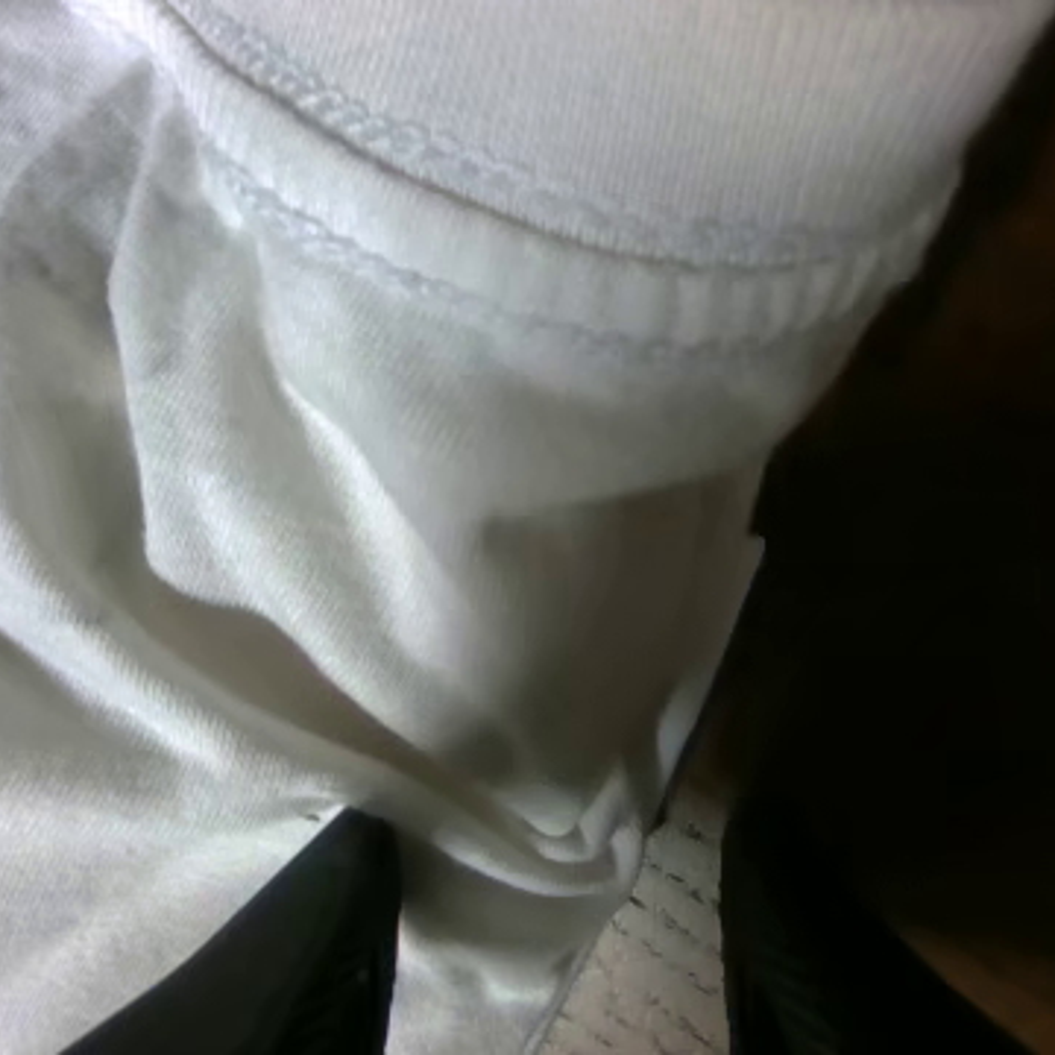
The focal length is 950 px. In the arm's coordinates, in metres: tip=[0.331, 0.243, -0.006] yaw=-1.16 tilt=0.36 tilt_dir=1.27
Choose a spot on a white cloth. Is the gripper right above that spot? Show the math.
White cloth: at (241, 341)
Going straight down, the gripper lands at: (565, 862)
Gap right in the picture ≈ -0.033 m
Gap up in the picture ≈ 0.052 m
Picture right, in the arm's axes = (cos(yaw), sin(yaw)) = (cos(-1.16), sin(-1.16)) = (0.399, -0.917)
Picture up, in the arm's axes = (-sin(yaw), cos(yaw)) = (0.917, 0.399)
Move = gap right × picture right + gap up × picture up = -0.033 × (0.399, -0.917) + 0.052 × (0.917, 0.399) = (0.035, 0.051) m
New position = tip + move = (0.331, 0.243) + (0.035, 0.051) = (0.366, 0.294) m
Length of the move = √(0.035² + 0.051²) = 0.062 m
Lined up (within 0.02 m)? 0.062 ≥ 0.02, so no
